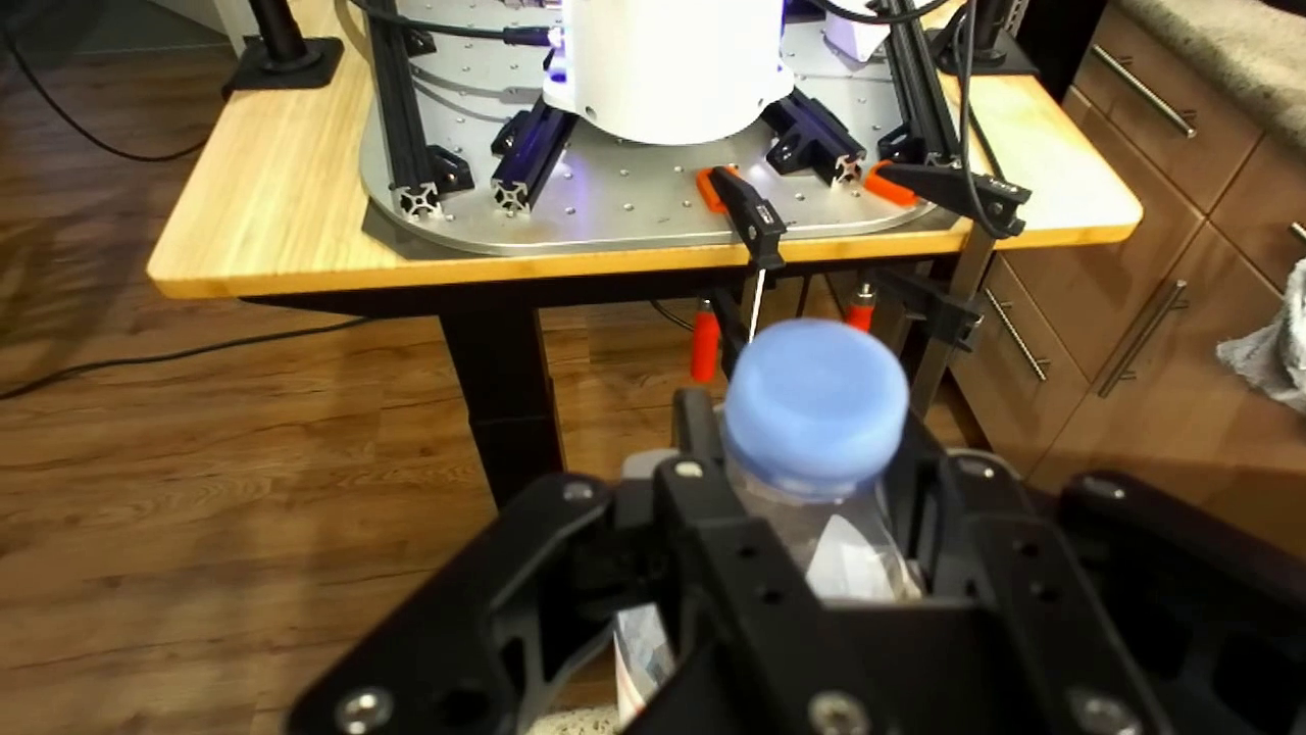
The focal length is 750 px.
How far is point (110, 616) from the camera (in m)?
1.253
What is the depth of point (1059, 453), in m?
1.147
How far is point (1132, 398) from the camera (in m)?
0.978
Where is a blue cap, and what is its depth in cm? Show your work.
Location: (818, 381)
Edges: (785, 491), (846, 326)
Size in pixels = √((846 − 785)² + (491 − 326)²) = 176 px
True size ≈ 3.5 cm
Depth = focal length × true size ÷ size in pixels = 750 × 3.5 ÷ 176 = 14.9 cm
